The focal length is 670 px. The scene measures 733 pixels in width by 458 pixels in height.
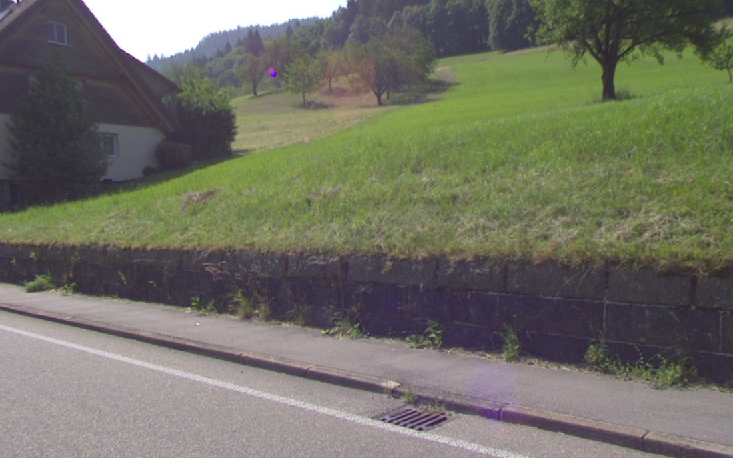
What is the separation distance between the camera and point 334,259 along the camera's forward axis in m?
8.18

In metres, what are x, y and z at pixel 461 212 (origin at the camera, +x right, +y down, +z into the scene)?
(1.09, -0.19, 7.74)

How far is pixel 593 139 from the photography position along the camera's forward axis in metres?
8.14

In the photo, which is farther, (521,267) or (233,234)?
(233,234)

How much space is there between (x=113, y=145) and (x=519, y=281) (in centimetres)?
3330

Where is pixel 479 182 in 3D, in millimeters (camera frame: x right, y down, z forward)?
(1387, -563, 8258)

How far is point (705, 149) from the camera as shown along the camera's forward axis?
6.97 meters

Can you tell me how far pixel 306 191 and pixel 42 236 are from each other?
23.3 feet

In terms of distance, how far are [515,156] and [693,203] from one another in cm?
284

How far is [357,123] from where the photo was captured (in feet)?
207

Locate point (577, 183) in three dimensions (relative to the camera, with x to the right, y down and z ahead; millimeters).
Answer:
(2294, -493, 7345)

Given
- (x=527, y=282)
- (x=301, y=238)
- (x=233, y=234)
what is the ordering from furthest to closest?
(x=233, y=234) > (x=301, y=238) > (x=527, y=282)

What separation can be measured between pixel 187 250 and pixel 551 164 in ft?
18.2

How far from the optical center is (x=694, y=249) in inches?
222

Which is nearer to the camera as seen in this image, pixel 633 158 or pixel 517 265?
pixel 517 265

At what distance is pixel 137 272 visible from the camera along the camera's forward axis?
11071 millimetres

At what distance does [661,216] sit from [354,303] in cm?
340

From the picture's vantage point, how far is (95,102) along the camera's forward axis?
3456 centimetres

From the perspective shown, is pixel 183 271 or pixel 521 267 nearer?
pixel 521 267

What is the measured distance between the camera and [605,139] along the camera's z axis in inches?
323

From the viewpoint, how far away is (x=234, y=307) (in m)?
9.31

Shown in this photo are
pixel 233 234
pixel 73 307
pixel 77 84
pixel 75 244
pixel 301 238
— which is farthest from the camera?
pixel 77 84

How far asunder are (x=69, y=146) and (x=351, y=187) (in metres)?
24.2
